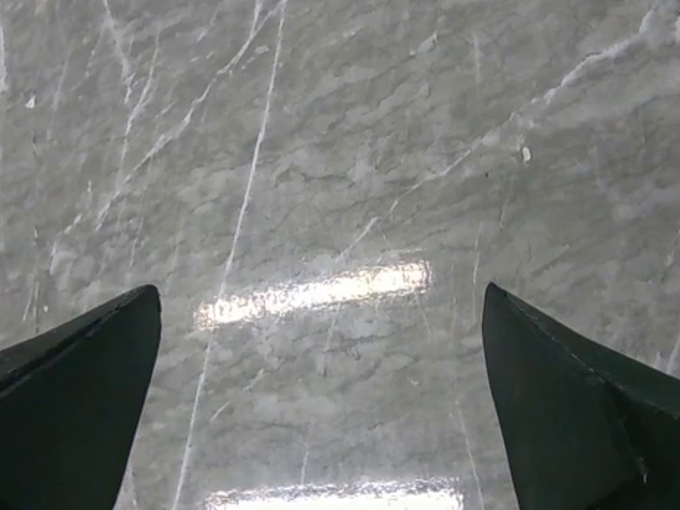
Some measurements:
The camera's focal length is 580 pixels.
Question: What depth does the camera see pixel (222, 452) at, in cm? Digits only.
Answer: 33.1

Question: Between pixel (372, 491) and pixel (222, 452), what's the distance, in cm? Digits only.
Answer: 9.2

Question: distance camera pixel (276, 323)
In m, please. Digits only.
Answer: 0.327

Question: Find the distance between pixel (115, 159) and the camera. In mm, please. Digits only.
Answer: 390

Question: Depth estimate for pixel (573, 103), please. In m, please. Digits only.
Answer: 0.277

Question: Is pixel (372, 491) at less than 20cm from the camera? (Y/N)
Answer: N

